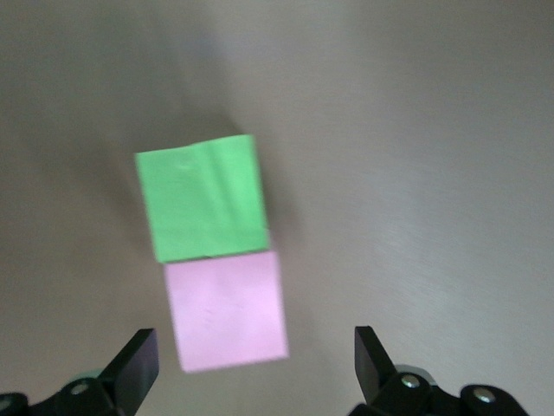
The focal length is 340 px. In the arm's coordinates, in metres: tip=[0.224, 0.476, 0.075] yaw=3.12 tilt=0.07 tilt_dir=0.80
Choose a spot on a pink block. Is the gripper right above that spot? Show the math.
Pink block: at (226, 302)
Where the gripper would land: (261, 310)
Offset right in the picture ≈ -0.019 m
Offset up in the picture ≈ 0.005 m
Picture right, in the arm's axes = (cos(yaw), sin(yaw)) = (cos(3.12), sin(3.12)) = (-1.000, 0.022)
Picture up, in the arm's axes = (-sin(yaw), cos(yaw)) = (-0.022, -1.000)
Move = offset right × picture right + offset up × picture up = -0.019 × (-1.000, 0.022) + 0.005 × (-0.022, -1.000) = (0.019, -0.005) m
Goal = tip + move = (0.224, 0.476) + (0.019, -0.005) = (0.243, 0.471) m
Length of the move = √(0.019² + (-0.005)²) = 0.01965 m
Lined up (within 0.02 m)? 0.01965 < 0.02, so yes
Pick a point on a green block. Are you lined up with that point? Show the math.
Green block: at (201, 186)
Where the gripper would land: (261, 310)
Offset right in the picture ≈ -0.029 m
Offset up in the picture ≈ 0.069 m
Picture right, in the arm's axes = (cos(yaw), sin(yaw)) = (cos(3.12), sin(3.12)) = (-1.000, 0.022)
Picture up, in the arm's axes = (-sin(yaw), cos(yaw)) = (-0.022, -1.000)
Move = offset right × picture right + offset up × picture up = -0.029 × (-1.000, 0.022) + 0.069 × (-0.022, -1.000) = (0.027, -0.070) m
Goal = tip + move = (0.224, 0.476) + (0.027, -0.070) = (0.251, 0.406) m
Length of the move = √(0.027² + (-0.070)²) = 0.075 m
Lined up (within 0.02 m)? 0.075 ≥ 0.02, so no
